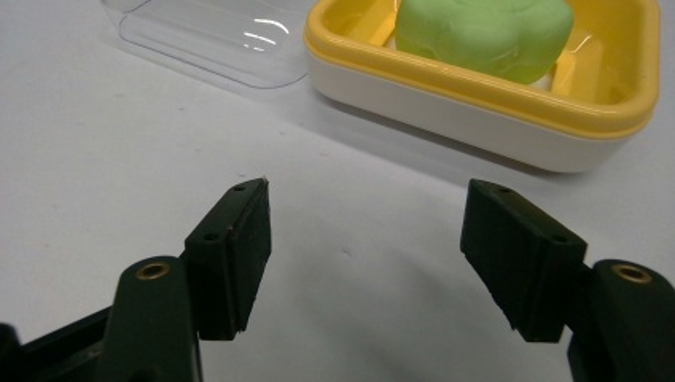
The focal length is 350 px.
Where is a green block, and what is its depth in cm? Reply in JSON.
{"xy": [486, 31], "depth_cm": 12.0}
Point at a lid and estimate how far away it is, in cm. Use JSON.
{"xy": [215, 37], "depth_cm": 19.7}
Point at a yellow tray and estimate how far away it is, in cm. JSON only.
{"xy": [444, 102], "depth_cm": 12.6}
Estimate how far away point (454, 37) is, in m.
0.12
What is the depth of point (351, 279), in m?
0.12
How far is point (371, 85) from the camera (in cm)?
13.5
